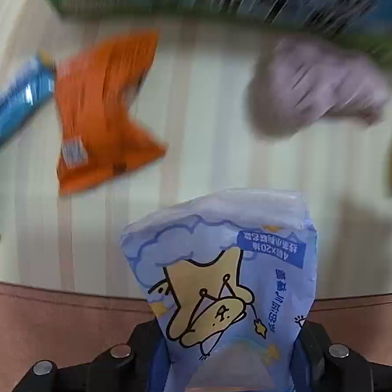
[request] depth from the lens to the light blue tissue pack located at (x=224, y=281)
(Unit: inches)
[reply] 3.4 in
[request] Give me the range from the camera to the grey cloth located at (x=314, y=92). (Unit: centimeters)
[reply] 16.5 cm
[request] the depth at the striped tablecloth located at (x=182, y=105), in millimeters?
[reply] 180 mm
